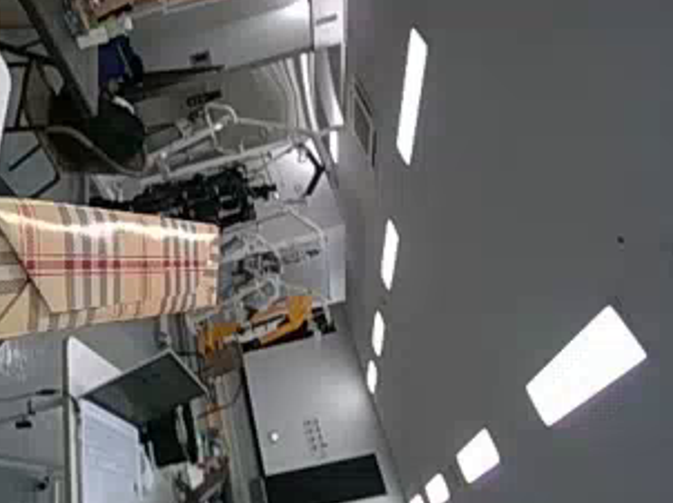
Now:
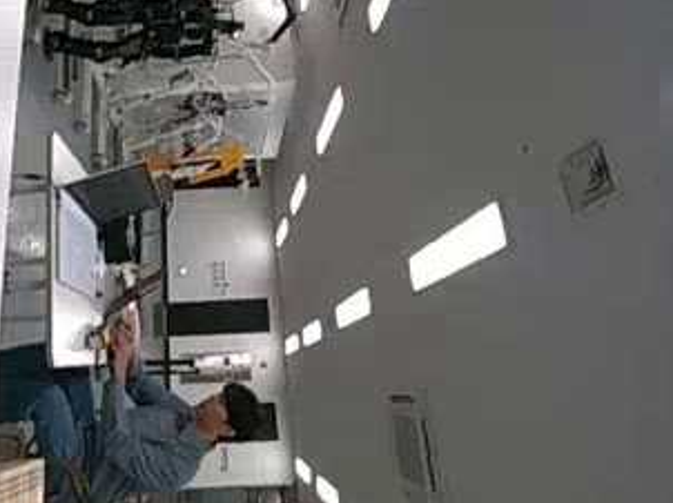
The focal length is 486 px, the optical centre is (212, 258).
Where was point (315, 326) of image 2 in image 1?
[438, 482]
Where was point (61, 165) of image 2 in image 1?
[80, 372]
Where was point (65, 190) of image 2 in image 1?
[87, 399]
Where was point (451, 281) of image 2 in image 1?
[590, 408]
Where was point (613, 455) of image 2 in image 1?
out of view
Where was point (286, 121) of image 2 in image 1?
[346, 263]
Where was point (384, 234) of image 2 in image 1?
[486, 363]
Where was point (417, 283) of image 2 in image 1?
[548, 416]
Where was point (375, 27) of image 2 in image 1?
[408, 159]
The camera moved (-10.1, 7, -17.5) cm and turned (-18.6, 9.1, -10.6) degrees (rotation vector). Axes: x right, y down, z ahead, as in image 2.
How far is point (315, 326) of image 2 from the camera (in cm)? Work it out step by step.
Same point in image 1: (438, 482)
Lens distortion: small
Corrected for the turn = (438, 482) rotated by (18.6, -9.1, 10.6) degrees = (309, 330)
Disparity in x = 309 - 315 = -6 px, too small to triangulate
Estimated depth ≈ 756.4 cm
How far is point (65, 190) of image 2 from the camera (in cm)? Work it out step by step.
Same point in image 1: (87, 399)
Lens distortion: small
Corrected for the turn = (87, 399) rotated by (18.6, -9.1, 10.6) degrees = (-4, 208)
Disparity in x = -4 - 65 = -69 px
Pixels from centre = -4 - 212 = -216 px
Depth = (focal length · move right - pixels from centre · move ahead) / disparity = (486 · (-10.1) - (-216) · (-17.5)) / (-69) = (-4908.6 - 3780) / (-69) = -8688.6 / (-69) = 125.9 cm
